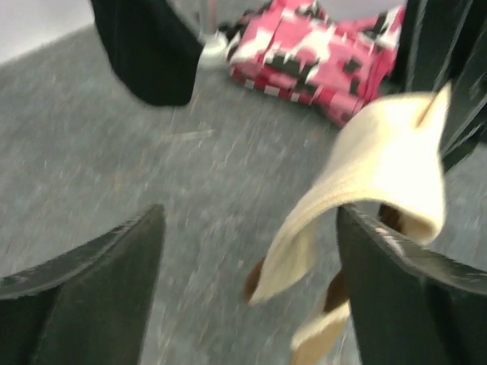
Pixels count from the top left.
Tell the distance of the fingers tips to the metal pole. (Unit: inches) Answer in JSON.
Answer:
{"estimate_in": 17.1}
Tell the distance of the fingers tips to the pink camouflage cloth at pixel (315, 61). (Unit: inches) Answer in JSON.
Answer:
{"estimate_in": 15.3}
